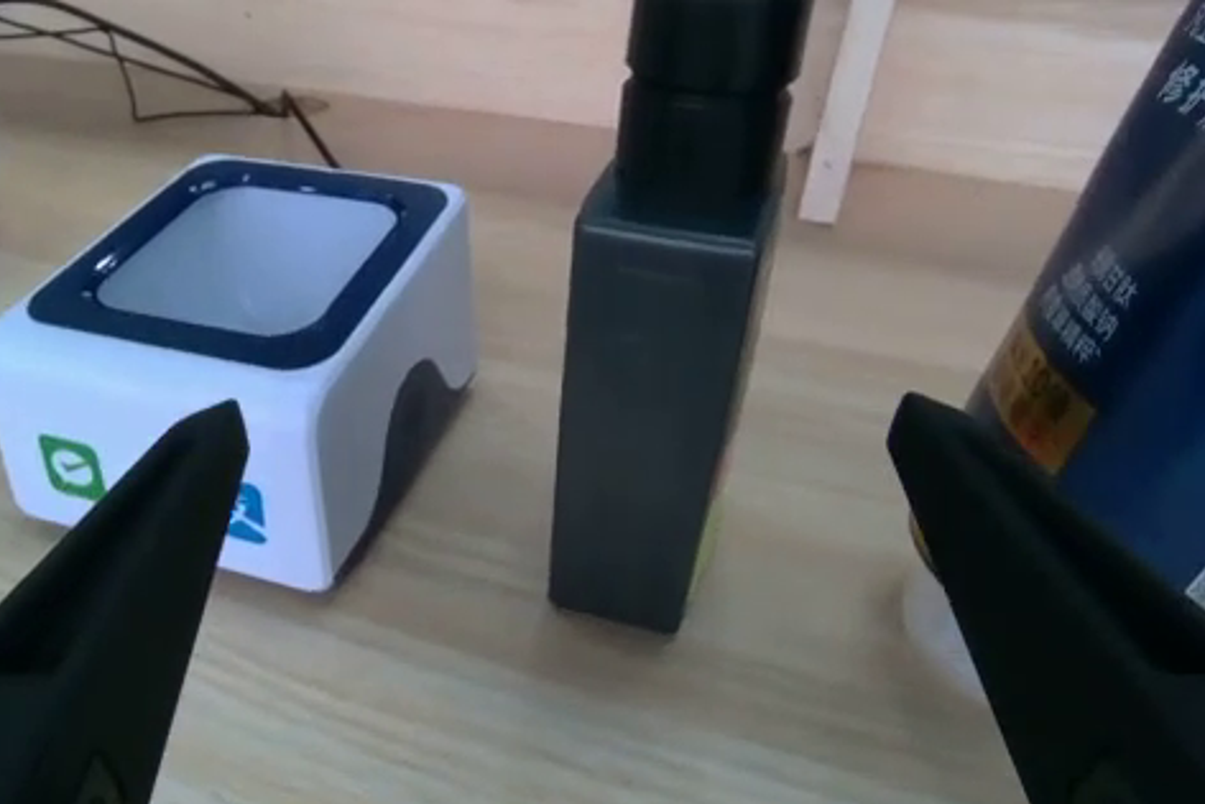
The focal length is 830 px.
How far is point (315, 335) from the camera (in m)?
0.189
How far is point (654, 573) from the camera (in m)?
0.185
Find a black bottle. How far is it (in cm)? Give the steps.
Pixel: (677, 218)
Endpoints: (570, 290), (757, 319)
Apparent size = √((757 - 570)² + (319 - 290)²) = 189 px
Real size ≈ 3.3 cm
Distance = focal length × real size / apparent size = 830 × 3.3 / 189 = 14.5 cm
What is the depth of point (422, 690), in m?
0.185
